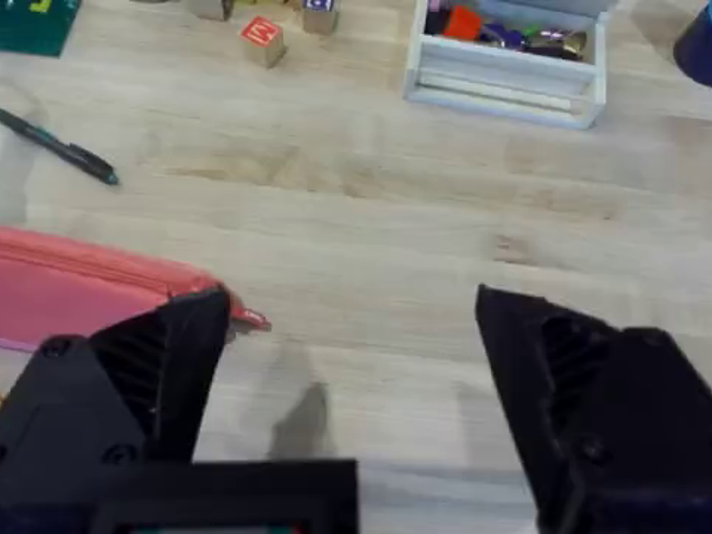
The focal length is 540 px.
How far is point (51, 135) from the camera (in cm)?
48.1
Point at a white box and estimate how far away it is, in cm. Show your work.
Location: (472, 76)
Edge pixels: (410, 48), (605, 65)
Size in the image = sqrt((605 - 410)**2 + (65 - 48)**2) = 196 px
Real size ~ 18.3 cm
Depth = focal length * real size / size in the image = 540 * 18.3 / 196 = 50.4 cm
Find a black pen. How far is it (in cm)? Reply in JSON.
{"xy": [73, 155], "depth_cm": 47.5}
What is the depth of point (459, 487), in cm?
40.2
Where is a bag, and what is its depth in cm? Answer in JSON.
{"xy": [18, 287], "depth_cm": 35.8}
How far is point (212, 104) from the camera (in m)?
0.514
